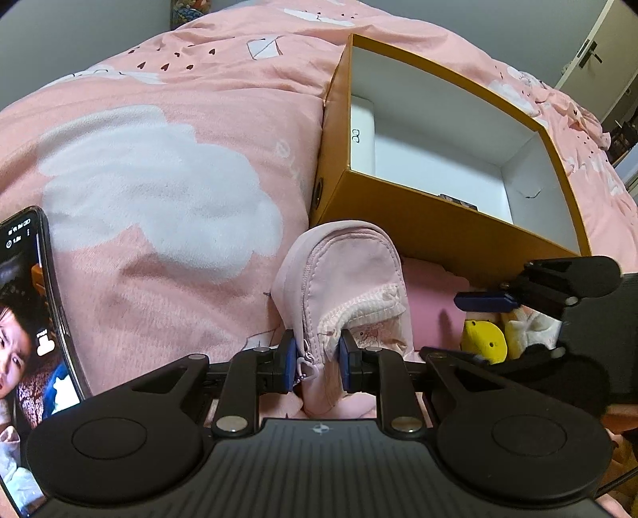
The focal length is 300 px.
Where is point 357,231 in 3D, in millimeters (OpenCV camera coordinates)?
(19, -19, 154)

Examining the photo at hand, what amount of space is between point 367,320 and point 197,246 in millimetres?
93

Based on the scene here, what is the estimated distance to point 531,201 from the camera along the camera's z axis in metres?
0.327

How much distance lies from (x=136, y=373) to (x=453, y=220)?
0.686 ft

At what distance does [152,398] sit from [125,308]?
0.165 ft

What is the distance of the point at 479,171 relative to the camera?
37.9 cm

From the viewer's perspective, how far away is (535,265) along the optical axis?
195 millimetres

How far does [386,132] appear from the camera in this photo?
35.1 centimetres

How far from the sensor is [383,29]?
45.8cm

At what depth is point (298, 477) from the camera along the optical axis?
0.046m

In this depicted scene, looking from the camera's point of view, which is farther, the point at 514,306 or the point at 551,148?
the point at 551,148

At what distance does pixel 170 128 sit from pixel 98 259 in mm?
97

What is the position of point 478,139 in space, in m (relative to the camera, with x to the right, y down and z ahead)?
(0.224, -0.183, 0.353)

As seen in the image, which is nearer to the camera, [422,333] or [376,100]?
[422,333]

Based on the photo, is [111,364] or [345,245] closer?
[111,364]

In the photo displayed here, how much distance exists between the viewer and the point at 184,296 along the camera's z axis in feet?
0.402

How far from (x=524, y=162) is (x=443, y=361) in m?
0.402

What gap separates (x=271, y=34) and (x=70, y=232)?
448 millimetres

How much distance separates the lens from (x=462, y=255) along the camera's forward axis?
24.4 cm

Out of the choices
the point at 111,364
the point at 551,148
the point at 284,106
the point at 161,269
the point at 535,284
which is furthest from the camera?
the point at 551,148

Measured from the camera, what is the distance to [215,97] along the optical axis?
0.196m

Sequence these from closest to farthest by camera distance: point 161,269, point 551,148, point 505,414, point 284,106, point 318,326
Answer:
point 505,414 → point 161,269 → point 318,326 → point 284,106 → point 551,148

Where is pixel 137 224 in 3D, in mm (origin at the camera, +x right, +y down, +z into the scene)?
(-80, -19, 113)
